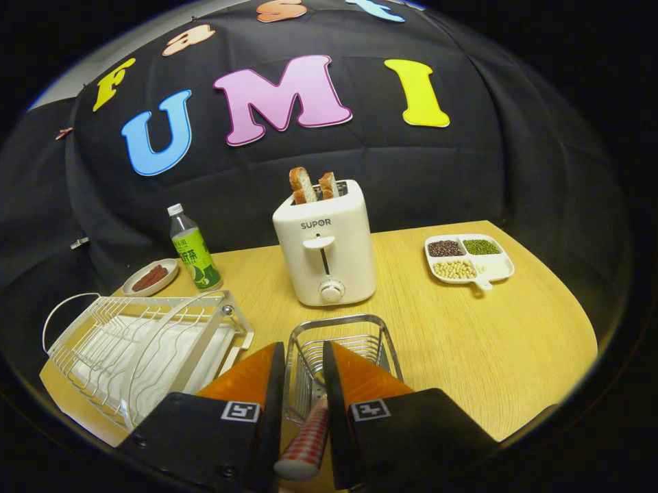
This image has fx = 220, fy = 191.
The distance separating the wooden table at [479, 342] and the white toaster at [326, 247] is roughly 9.1 inches.
From where the picture was taken, the small dish at [151, 276] is about 19.4 inches away.
Of the white toaster at [326, 247] and the green-labelled bottle at [192, 248], the camera is closer to the white toaster.
The camera sees the white dish rack at [149, 349] at a depth of 9.5 inches.
The range from the camera to the wooden table at [479, 342] is 7.8 inches.
Checking the spot at pixel [159, 169] against the spot at pixel [492, 198], the farther from the camera turns out to be the spot at pixel [492, 198].
Comparing the spot at pixel [377, 138] and the spot at pixel [432, 281], the smaller distance from the camera belongs to the spot at pixel [432, 281].
